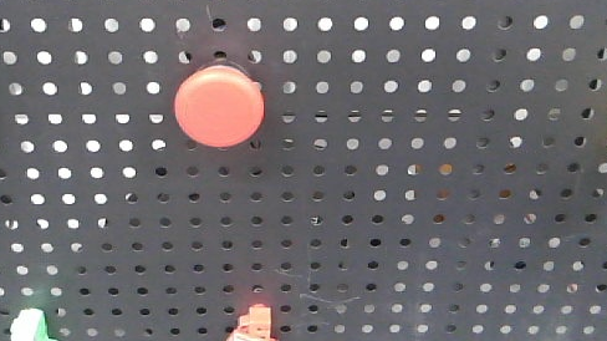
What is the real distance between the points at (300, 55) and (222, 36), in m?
0.036
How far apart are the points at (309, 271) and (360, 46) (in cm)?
13.6
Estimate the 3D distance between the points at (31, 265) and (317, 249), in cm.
15.5
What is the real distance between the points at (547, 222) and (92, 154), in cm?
23.8
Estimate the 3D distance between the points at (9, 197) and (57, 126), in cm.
5.3
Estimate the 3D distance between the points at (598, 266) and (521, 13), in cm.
16.3
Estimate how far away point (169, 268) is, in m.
0.333
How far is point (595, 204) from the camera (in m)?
0.319
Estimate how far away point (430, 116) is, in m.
0.293
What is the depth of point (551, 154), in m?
0.305
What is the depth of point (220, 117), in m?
0.266
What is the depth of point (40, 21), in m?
0.270
